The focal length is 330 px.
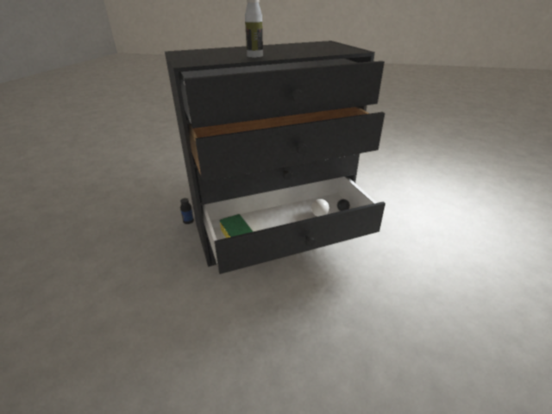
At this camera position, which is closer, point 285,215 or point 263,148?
point 263,148

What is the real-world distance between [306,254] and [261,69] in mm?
605

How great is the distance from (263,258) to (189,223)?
484mm

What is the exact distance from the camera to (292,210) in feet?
3.582

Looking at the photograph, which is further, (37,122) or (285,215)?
(37,122)

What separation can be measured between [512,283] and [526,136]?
1.387m

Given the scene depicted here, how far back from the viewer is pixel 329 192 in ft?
3.831

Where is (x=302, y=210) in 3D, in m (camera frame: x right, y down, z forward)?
(0.088, 0.010, 1.096)

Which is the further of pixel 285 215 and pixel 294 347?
pixel 285 215

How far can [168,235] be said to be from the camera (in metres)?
1.201

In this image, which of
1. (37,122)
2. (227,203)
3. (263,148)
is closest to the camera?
(263,148)

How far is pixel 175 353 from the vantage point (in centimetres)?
81.3

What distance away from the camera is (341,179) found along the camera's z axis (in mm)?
1136

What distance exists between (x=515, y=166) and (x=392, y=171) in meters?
0.632

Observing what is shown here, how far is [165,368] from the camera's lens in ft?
2.559

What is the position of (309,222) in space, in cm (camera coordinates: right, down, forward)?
(8.9, 4.3, 87.1)

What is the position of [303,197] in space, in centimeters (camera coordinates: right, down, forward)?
(9.5, -3.5, 113.6)

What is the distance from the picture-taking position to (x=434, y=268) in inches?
41.22

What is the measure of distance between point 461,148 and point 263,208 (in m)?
1.323

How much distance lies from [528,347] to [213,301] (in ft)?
2.719

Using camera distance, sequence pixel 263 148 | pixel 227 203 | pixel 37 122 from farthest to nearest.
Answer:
pixel 37 122 → pixel 227 203 → pixel 263 148

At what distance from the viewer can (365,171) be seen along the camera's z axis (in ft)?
5.249

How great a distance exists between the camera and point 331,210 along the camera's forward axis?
3.590 feet
